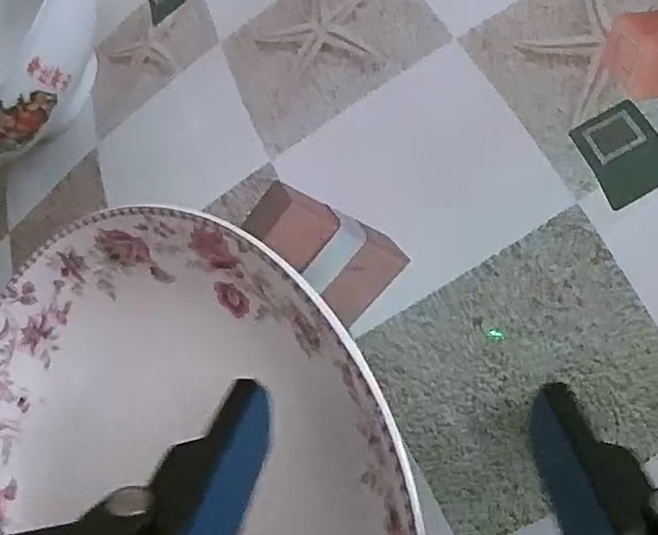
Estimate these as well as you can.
| depth of the surface at (x=587, y=45) | 5.4 in |
| range to the surface at (x=228, y=212) | 7.0 in |
| the surface at (x=229, y=251) range from camera | 5.6 in |
| camera depth of the surface at (x=161, y=184) | 7.7 in |
